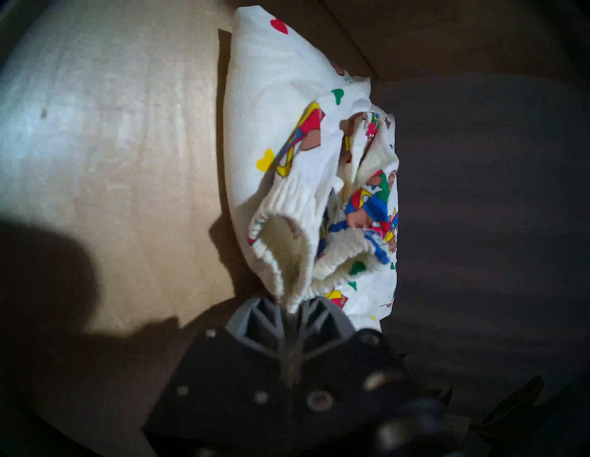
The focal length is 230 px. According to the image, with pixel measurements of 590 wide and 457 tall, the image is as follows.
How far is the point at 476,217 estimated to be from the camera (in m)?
0.660

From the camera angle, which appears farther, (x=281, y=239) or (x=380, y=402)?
(x=281, y=239)

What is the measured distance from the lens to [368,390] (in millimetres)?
50

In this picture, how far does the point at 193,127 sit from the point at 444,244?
858mm

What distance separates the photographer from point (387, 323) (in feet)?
2.884

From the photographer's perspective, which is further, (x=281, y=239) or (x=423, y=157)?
(x=423, y=157)

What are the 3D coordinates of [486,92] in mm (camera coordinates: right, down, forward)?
(623, -430, 573)

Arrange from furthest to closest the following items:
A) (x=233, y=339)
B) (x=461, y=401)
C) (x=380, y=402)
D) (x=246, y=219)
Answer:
(x=461, y=401) > (x=246, y=219) > (x=233, y=339) > (x=380, y=402)

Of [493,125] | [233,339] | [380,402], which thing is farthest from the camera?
[493,125]

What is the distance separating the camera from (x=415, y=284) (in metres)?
0.796

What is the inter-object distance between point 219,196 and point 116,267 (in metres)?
0.051

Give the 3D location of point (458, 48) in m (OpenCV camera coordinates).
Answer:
(0.182, -0.194, 0.191)

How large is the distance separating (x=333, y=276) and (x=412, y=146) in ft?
2.600

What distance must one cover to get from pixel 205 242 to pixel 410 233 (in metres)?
0.821

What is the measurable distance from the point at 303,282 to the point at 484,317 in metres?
0.952

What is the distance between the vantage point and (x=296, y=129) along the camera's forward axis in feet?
0.342

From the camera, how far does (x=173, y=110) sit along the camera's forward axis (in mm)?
79

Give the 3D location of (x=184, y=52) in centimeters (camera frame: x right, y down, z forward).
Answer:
(-4.3, -6.9, 7.7)

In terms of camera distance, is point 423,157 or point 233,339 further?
point 423,157

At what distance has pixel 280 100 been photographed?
100 mm

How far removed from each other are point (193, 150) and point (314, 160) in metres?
0.052

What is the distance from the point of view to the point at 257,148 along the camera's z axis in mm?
94

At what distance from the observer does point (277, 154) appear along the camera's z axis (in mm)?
100
